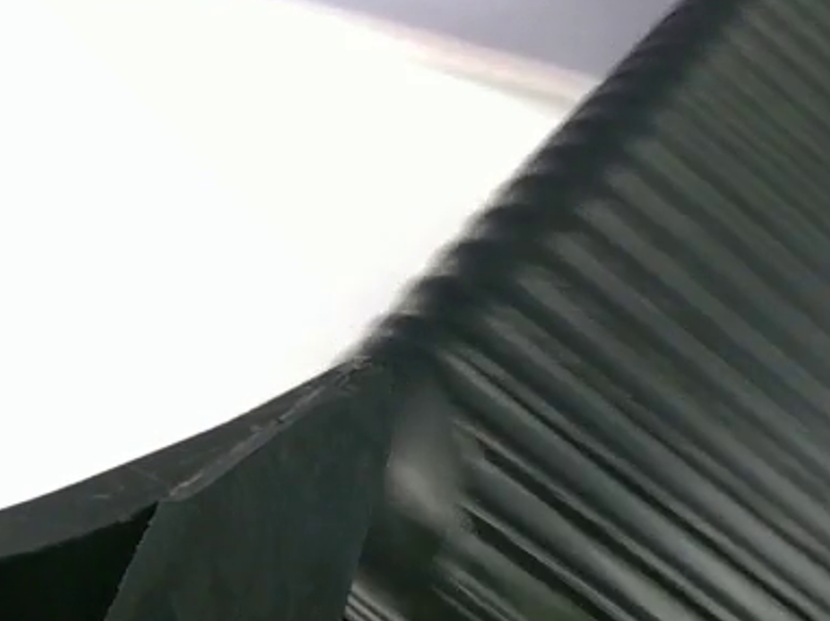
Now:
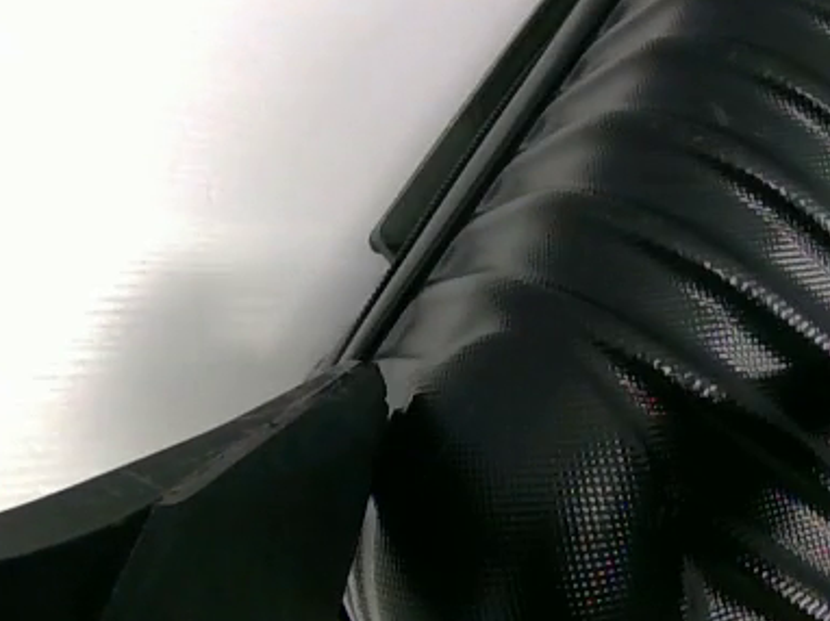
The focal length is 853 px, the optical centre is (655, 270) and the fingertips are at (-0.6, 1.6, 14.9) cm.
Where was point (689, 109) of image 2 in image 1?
[517, 237]
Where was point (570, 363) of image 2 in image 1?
[426, 357]
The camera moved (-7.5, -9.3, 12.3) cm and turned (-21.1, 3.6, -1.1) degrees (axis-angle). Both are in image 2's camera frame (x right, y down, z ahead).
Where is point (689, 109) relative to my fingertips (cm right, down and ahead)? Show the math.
Same point in image 1: (517, 237)
Lens distortion: small
Without the rotation = (517, 237) rotated by (21.1, -3.6, 1.1) degrees = (450, -104)
Disparity in x = 450 - 689 = -239 px
Pixels from centre = 450 - 655 = -205 px
Depth = (focal length × move right - pixels from centre × move ahead) / disparity = (853 × (-7.5) - (-205) × 12.3) / (-239) = (-6397.5 - (-2521.5)) / (-239) = -3876 / (-239) = 16.2 cm
Right of the camera = (x - centre x) × depth / focal length = (689 - 655) × 16.2 / 853 = 0.6 cm
Down from the camera = (y - centre y) × depth / focal length = (109 - 270) × 16.2 / 853 = -3.1 cm
Offset = (right, down, depth) - fingertips = (0.6, -3.1, 16.2) - (-0.6, 1.6, 14.9) = (1.2, -4.7, 1.3) cm
Would closing now pinch that exact spot? no
